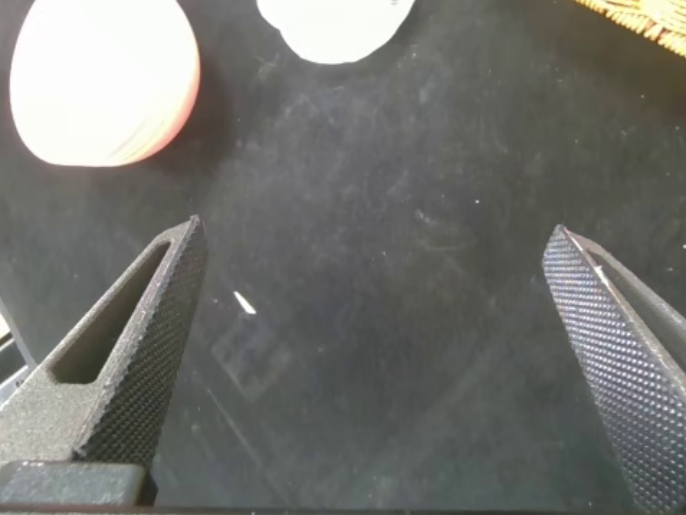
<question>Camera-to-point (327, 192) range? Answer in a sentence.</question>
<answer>That's 304 mm.</answer>
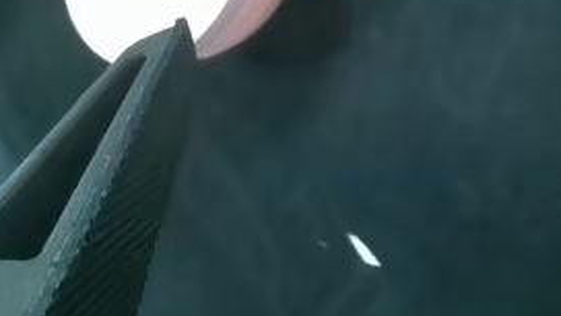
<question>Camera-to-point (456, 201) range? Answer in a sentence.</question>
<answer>That's 307 mm.</answer>
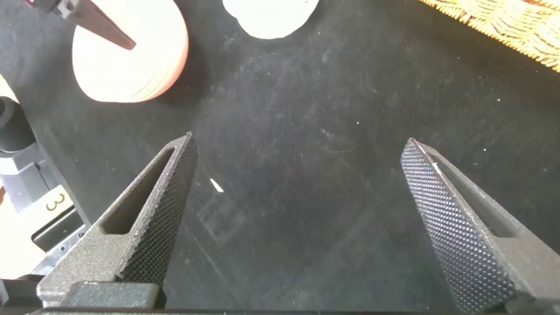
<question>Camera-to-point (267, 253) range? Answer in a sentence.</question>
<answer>That's 287 mm.</answer>
